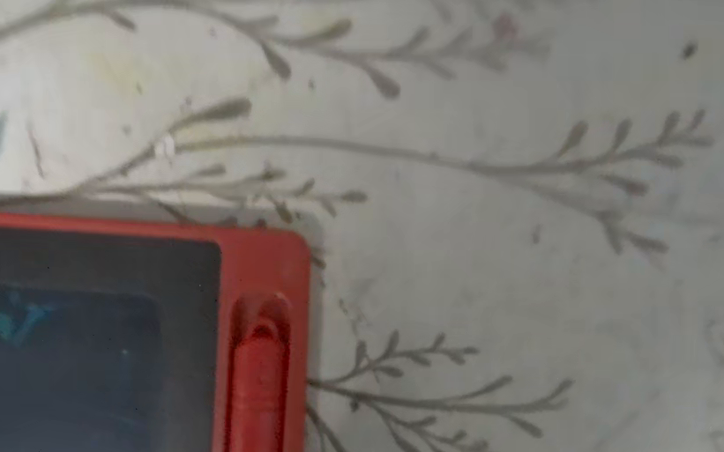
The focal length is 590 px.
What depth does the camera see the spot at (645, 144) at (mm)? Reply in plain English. That's 109 millimeters.
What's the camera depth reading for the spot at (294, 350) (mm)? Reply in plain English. Its depth is about 101 millimeters.
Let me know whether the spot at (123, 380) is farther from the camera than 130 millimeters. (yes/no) No.
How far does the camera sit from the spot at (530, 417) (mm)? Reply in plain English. 108 millimeters, roughly.
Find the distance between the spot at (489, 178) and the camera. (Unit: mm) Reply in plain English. I'd estimate 107 millimeters.
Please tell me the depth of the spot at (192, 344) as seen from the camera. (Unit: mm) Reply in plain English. Somewhere near 99 millimeters.
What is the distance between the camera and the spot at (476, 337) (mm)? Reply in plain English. Somewhere near 107 millimeters.
